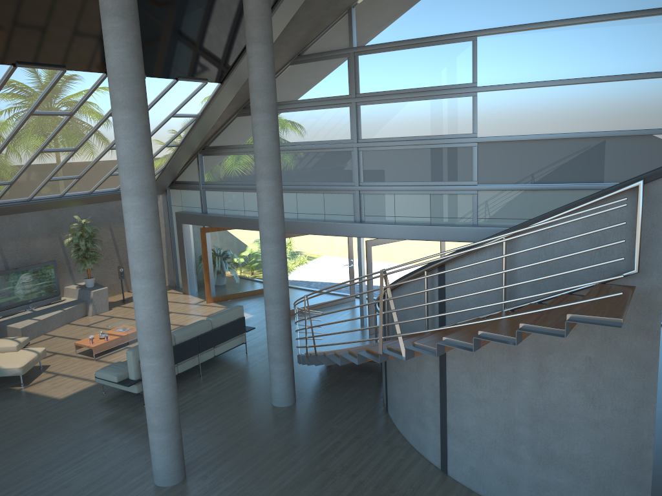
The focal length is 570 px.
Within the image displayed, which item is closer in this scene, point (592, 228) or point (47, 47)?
point (592, 228)

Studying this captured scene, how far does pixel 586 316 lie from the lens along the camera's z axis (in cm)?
407

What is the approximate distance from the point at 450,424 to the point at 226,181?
9.36 m

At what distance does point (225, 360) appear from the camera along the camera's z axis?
1080 centimetres

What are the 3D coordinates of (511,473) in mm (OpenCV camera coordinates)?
(1891, 2364, 5998)

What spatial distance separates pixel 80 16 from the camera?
779 cm

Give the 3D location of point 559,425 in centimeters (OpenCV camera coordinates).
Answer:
(221, 172, 554)

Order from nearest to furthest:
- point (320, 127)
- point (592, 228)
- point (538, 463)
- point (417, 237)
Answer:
1. point (592, 228)
2. point (538, 463)
3. point (417, 237)
4. point (320, 127)

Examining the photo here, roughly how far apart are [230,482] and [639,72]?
344 inches

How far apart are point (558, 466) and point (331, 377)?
470 cm

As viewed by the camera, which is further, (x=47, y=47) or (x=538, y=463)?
(x=47, y=47)

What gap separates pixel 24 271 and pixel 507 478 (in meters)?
11.8

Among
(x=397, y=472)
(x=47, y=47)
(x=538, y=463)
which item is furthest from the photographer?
(x=47, y=47)

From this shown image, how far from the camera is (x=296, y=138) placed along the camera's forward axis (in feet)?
41.3

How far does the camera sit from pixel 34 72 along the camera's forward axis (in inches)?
334

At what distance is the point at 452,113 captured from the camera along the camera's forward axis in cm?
1067

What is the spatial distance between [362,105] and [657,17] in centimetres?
523

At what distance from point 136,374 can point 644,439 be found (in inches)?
275

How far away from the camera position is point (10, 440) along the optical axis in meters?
8.12

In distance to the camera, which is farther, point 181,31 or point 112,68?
point 181,31

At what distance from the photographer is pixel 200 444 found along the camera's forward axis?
25.5 feet

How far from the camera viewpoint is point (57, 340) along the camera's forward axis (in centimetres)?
1245

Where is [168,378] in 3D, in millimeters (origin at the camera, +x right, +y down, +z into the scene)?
(-1887, 1512, 6652)
